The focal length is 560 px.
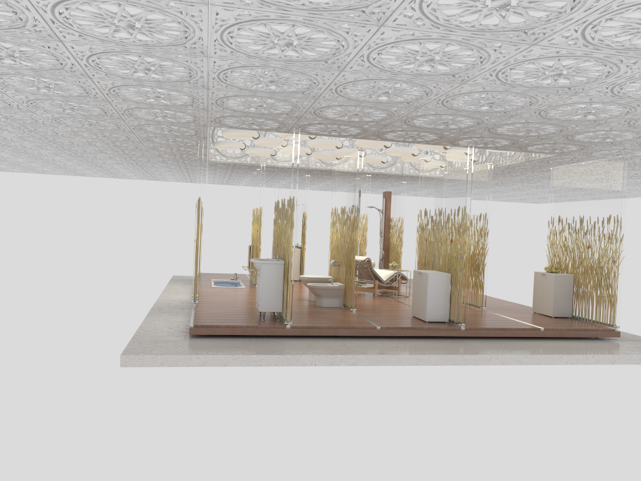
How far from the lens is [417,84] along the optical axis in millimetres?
5585

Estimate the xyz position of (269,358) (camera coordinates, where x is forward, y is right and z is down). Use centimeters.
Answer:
(633, -58, 135)

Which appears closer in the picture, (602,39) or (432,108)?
(602,39)

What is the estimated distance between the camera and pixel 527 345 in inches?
300

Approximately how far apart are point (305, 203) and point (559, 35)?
31.7ft

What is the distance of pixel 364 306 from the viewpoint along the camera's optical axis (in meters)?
9.59

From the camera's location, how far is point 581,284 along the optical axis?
9126 mm

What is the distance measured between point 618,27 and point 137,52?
3.89 metres

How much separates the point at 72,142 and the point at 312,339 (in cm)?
685

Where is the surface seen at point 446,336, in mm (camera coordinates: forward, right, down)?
(7761, 1763, 1335)

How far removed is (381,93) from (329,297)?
421 centimetres

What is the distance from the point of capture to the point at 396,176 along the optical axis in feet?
48.5

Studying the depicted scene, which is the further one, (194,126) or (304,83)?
(194,126)

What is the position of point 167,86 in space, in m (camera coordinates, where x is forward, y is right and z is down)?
(6.12, -1.69, -1.70)

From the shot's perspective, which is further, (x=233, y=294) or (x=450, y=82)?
(x=233, y=294)

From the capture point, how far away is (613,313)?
331 inches

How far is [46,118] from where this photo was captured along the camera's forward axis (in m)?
8.48

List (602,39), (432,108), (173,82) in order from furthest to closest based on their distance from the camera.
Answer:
(432,108) > (173,82) > (602,39)

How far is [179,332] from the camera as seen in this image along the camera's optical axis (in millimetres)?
7424

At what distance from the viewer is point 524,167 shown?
1167 centimetres

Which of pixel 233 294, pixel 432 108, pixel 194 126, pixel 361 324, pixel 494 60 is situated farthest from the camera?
pixel 233 294

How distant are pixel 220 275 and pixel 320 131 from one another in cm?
673

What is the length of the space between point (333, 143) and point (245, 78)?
5.55 meters
